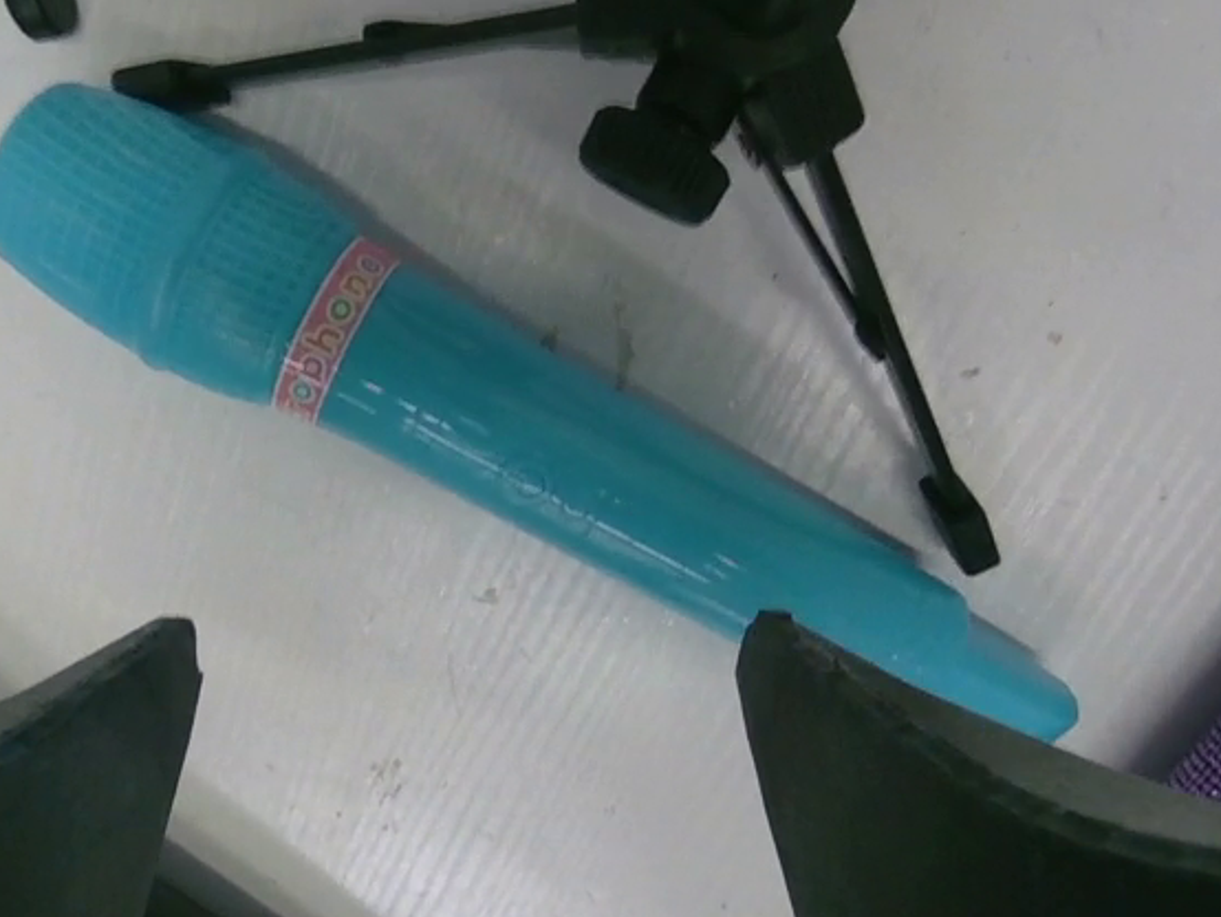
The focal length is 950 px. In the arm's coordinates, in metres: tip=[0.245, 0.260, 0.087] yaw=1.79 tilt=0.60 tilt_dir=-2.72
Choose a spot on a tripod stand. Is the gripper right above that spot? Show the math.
Tripod stand: pixel (737, 38)
Going straight down, the gripper lands at: (512, 510)
Gap right in the picture ≈ 0.035 m
Gap up in the picture ≈ 0.083 m
Picture right, in the arm's axes = (cos(yaw), sin(yaw)) = (cos(1.79), sin(1.79)) = (-0.217, 0.976)
Picture up, in the arm's axes = (-sin(yaw), cos(yaw)) = (-0.976, -0.217)
Move = gap right × picture right + gap up × picture up = 0.035 × (-0.217, 0.976) + 0.083 × (-0.976, -0.217) = (-0.089, 0.016) m
New position = tip + move = (0.245, 0.260) + (-0.089, 0.016) = (0.156, 0.276) m
Length of the move = √((-0.089)² + 0.016²) = 0.090 m
Lined up (within 0.02 m)? 0.090 ≥ 0.02, so no
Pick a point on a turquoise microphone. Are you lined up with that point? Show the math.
Turquoise microphone: pixel (203, 256)
Going straight down, the gripper lands at: (512, 510)
Gap right in the picture ≈ -0.049 m
Gap up in the picture ≈ 0.056 m
Picture right, in the arm's axes = (cos(yaw), sin(yaw)) = (cos(1.79), sin(1.79)) = (-0.217, 0.976)
Picture up, in the arm's axes = (-sin(yaw), cos(yaw)) = (-0.976, -0.217)
Move = gap right × picture right + gap up × picture up = -0.049 × (-0.217, 0.976) + 0.056 × (-0.976, -0.217) = (-0.044, -0.060) m
New position = tip + move = (0.245, 0.260) + (-0.044, -0.060) = (0.201, 0.200) m
Length of the move = √((-0.044)² + (-0.060)²) = 0.074 m
Lined up (within 0.02 m)? 0.074 ≥ 0.02, so no
